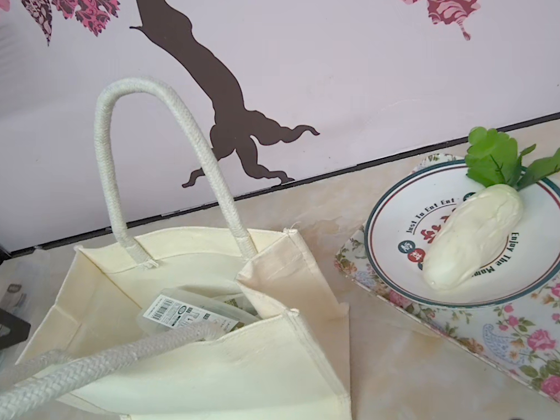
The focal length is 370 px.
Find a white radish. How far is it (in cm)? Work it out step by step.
Position in the image: (470, 240)
Endpoints: (433, 288), (511, 187)
Size in the image = √((511 − 433)² + (288 − 187)²) = 128 px
Real size ≈ 12.4 cm
Depth = focal length × real size ÷ size in the image = 370 × 12.4 ÷ 128 = 35.8 cm
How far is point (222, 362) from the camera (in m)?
0.240
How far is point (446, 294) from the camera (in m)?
0.347
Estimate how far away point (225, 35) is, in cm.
49.4
